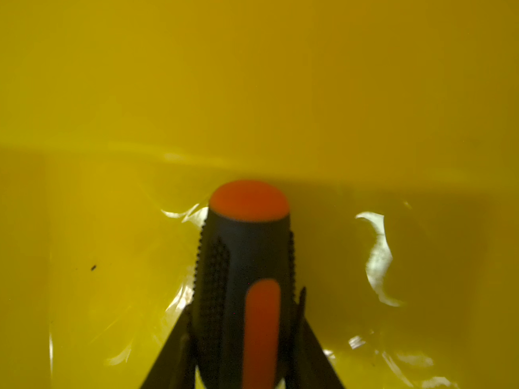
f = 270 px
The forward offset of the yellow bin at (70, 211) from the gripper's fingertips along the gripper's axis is 2.4 centimetres.
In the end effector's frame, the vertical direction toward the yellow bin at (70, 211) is up.
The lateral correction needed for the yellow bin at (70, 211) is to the left.
